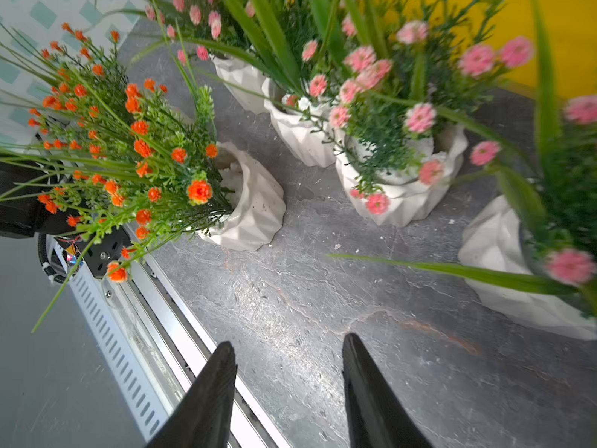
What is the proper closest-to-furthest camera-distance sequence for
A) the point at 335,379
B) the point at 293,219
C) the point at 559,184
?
the point at 559,184 → the point at 335,379 → the point at 293,219

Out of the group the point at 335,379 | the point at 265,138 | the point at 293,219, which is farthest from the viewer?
the point at 265,138

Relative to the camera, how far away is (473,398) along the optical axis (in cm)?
20.3

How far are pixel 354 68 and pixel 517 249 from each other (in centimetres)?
12.5

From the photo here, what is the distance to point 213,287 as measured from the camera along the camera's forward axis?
0.293 m

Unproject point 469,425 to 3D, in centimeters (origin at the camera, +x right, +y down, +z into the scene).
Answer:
(12.6, 13.9, 20.1)

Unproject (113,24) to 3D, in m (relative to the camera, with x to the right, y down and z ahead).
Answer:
(-0.394, -0.394, 0.502)

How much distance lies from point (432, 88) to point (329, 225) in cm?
16.3

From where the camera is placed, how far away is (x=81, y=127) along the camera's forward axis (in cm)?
20.0

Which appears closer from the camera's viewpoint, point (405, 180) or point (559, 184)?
point (559, 184)

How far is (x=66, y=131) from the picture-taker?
0.694 ft

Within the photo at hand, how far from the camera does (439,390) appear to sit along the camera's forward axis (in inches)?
8.27

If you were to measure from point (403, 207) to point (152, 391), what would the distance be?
12.90 inches

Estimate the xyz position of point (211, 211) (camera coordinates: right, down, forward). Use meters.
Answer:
(-0.070, -0.010, 0.198)

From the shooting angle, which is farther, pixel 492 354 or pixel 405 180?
pixel 492 354

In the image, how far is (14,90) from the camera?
0.442 m

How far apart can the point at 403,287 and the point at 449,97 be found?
0.159 meters

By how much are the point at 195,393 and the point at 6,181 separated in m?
0.364

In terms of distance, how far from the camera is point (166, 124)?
0.164m

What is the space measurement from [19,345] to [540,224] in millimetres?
637

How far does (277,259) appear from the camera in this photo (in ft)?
0.902

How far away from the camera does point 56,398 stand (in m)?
0.333

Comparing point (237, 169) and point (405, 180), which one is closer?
point (405, 180)
